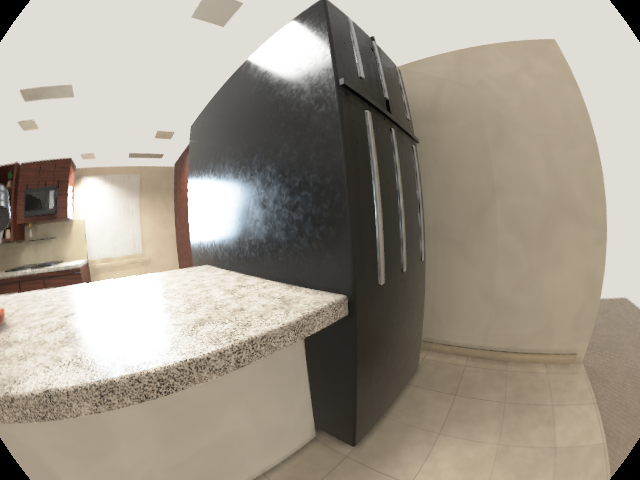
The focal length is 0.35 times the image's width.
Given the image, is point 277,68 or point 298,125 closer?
point 298,125

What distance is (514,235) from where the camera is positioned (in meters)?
1.243

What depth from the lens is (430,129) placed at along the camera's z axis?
1.593m

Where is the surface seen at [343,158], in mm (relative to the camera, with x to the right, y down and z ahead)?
(84, -291, 773)

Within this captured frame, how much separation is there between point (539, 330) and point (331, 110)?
6.871 feet

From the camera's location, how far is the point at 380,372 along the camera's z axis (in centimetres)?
99.8

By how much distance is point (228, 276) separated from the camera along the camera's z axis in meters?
1.285

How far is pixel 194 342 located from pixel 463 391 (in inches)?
65.76

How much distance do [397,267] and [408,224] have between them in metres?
0.281

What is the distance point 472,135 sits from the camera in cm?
136.4

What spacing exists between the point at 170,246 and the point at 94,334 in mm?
4329

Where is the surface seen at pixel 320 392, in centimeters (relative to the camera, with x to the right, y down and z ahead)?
(0.3, 78.0, 97.9)

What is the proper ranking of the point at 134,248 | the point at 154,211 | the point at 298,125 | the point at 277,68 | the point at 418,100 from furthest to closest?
the point at 154,211, the point at 134,248, the point at 418,100, the point at 277,68, the point at 298,125

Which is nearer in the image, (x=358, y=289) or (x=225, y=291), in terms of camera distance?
(x=358, y=289)

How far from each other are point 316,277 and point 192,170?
1.842 m

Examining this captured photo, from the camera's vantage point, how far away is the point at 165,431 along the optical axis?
432 mm

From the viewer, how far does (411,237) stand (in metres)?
1.253

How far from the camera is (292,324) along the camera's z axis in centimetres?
61.8

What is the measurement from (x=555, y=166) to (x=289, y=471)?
8.295 ft

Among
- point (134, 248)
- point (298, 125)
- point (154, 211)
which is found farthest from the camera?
point (154, 211)

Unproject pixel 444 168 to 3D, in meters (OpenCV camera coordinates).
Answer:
(1.001, -0.575, 1.572)

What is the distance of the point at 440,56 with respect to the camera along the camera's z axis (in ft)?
4.460

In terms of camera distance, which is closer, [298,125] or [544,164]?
[298,125]
